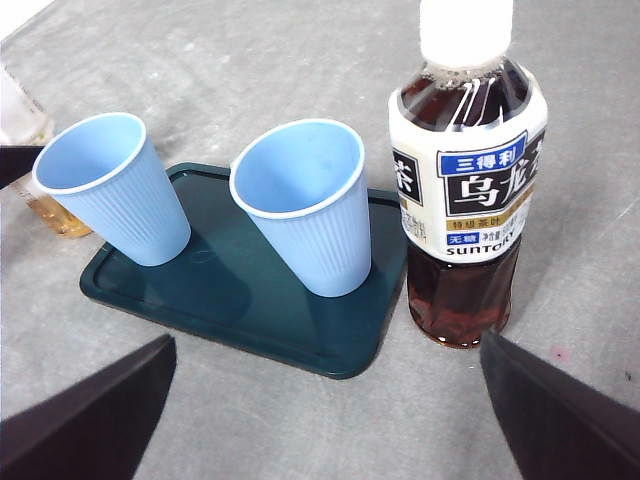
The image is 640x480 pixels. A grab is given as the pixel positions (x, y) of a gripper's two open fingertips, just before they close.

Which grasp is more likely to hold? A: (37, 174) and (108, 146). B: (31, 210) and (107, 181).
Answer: B

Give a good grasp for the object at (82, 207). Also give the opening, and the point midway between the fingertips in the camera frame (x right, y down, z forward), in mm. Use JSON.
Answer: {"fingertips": [[56, 215], [154, 140]], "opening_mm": 90, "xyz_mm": [-167, -48, 344]}

